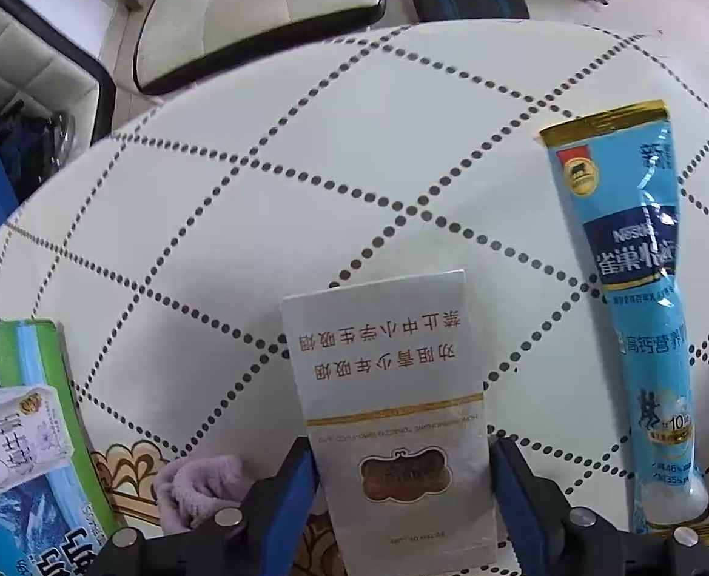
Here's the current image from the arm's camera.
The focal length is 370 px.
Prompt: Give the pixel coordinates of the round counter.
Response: [338, 146]

